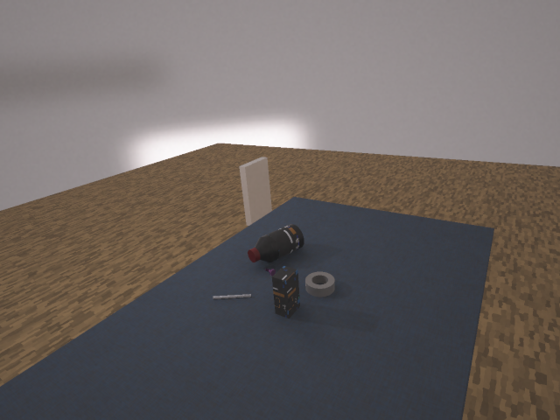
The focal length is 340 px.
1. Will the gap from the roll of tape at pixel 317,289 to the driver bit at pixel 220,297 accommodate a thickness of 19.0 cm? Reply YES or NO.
NO
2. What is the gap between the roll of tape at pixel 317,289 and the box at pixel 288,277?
about 3.9 cm
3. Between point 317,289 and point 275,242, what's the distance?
about 15.5 cm
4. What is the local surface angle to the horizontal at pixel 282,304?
about 90°
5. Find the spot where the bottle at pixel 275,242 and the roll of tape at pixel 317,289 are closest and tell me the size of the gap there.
about 9.7 cm
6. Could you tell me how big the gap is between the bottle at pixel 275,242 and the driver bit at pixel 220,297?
about 9.2 cm
